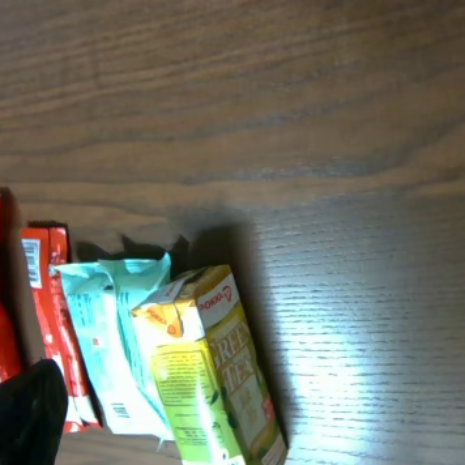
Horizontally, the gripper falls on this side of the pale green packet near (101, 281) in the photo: right
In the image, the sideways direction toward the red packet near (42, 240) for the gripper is left.
